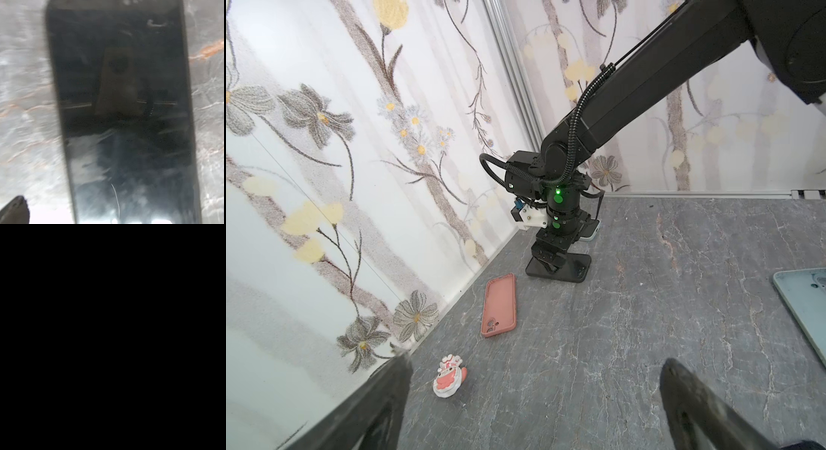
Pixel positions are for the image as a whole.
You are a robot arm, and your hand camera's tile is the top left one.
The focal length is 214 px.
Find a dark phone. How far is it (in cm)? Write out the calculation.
Pixel: (122, 118)
Endpoints: (60, 132), (193, 116)
Size in the image = √((193 − 60)² + (132 − 116)²) = 134 px
Actual size ≈ 7.4 cm
Depth = focal length × actual size / size in the image = 214 × 7.4 / 134 = 11.8 cm
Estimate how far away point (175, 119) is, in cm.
12.0
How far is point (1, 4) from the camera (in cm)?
12.0
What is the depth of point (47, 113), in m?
0.13
